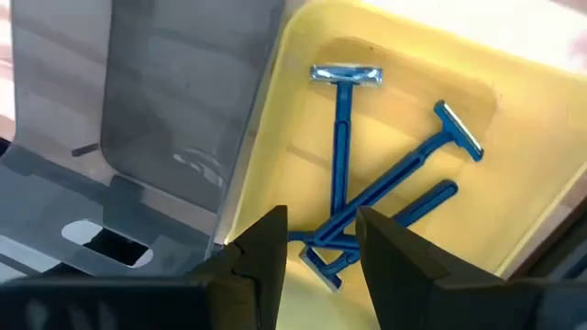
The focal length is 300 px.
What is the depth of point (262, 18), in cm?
17.9
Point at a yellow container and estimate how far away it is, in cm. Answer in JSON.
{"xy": [516, 100], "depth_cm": 16.7}
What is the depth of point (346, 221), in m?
0.199
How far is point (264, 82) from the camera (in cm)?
19.2
